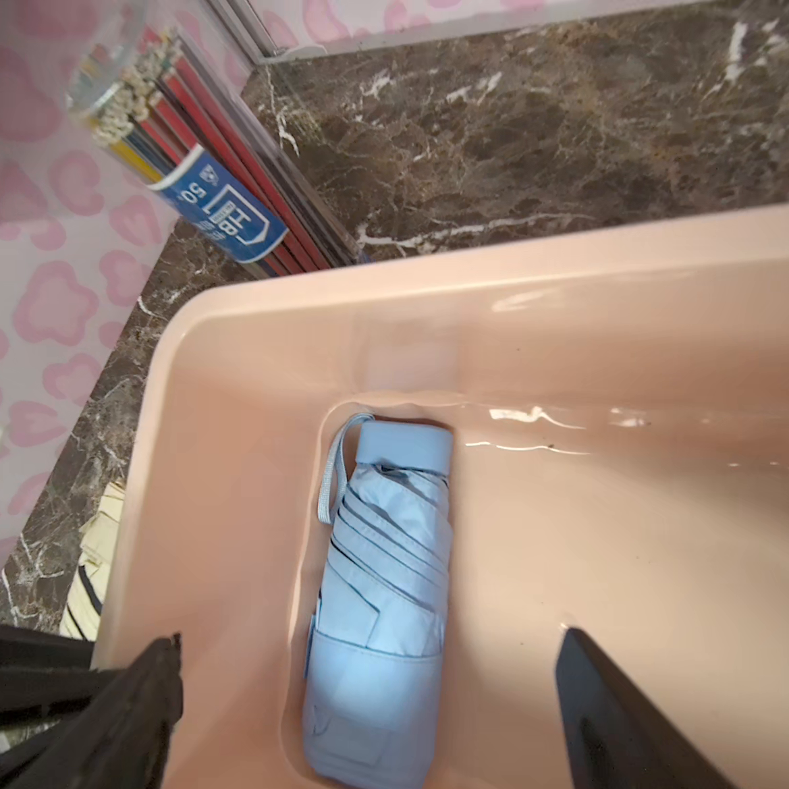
The approach depth from the fingertips to the umbrella is about 3 in.
Measured sideways from the fingers, the position of the storage box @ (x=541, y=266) is 2 in to the right.
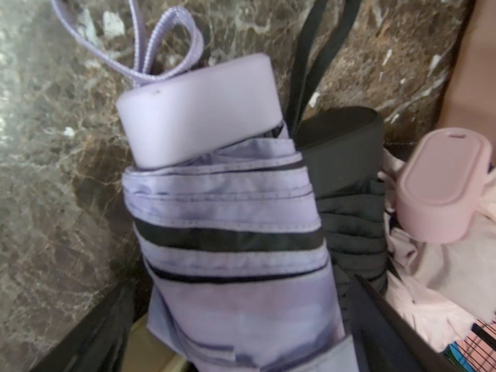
The approach depth from the fingertips to the black umbrella @ (x=348, y=161) is about 1 in.
Measured sideways from the fingers, the position of the black umbrella @ (x=348, y=161) is 2 in to the right.
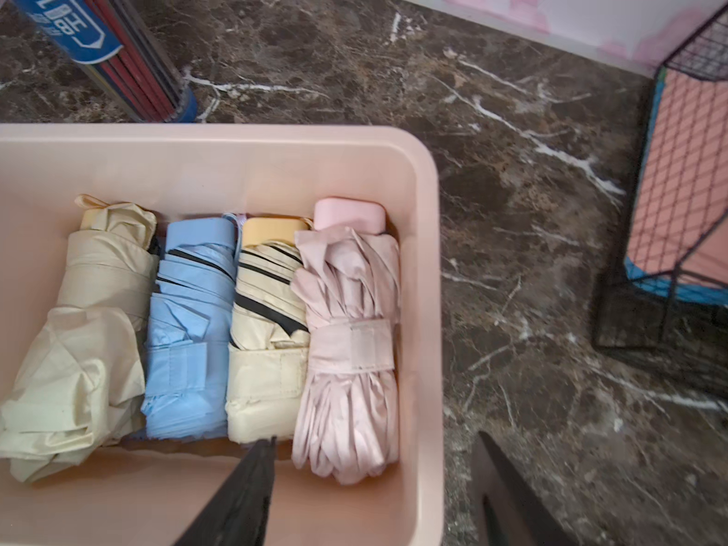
The approach depth from the fingertips to the pink umbrella @ (x=347, y=346) is about 4 in.
